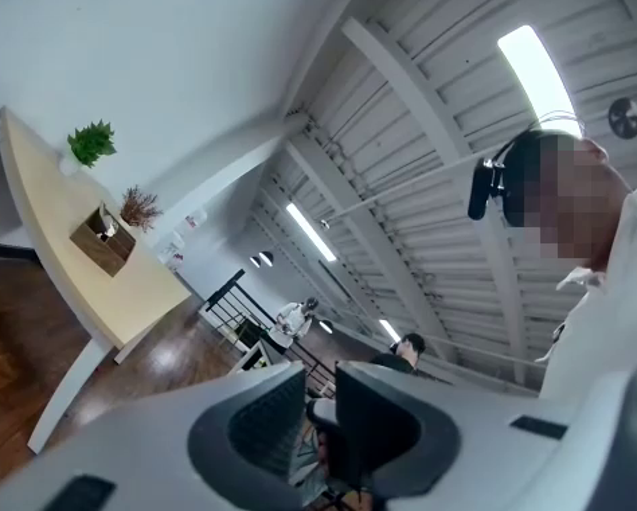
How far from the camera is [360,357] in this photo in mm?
4609

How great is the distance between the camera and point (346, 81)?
5.559 feet

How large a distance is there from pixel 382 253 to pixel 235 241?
3405 millimetres

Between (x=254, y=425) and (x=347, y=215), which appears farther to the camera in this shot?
(x=347, y=215)

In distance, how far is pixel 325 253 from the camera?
343.6cm

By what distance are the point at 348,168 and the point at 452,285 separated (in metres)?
2.239

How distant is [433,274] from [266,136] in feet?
9.599

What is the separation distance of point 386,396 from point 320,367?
17.130 ft

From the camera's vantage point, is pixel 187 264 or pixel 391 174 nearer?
pixel 391 174

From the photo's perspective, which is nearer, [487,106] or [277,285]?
[487,106]

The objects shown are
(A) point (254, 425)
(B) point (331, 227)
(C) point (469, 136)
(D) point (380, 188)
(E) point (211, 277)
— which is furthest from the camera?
(E) point (211, 277)

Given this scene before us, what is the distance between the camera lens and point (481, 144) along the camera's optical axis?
128.1 cm

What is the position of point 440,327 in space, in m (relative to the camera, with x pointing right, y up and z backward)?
(2.315, -1.363, -3.381)

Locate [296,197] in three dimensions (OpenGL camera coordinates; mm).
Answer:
(-454, 1197, -4063)

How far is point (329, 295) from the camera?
494.4cm

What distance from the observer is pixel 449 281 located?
263.4 cm

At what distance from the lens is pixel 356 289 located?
453.8cm

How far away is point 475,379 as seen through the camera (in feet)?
9.970

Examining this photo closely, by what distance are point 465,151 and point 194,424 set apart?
1947mm

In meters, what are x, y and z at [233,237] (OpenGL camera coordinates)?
(-2.026, 0.439, -4.633)

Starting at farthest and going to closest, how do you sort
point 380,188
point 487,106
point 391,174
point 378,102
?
point 380,188
point 391,174
point 378,102
point 487,106

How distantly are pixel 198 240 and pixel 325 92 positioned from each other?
12.638ft

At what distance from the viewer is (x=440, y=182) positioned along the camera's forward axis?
1.817 metres
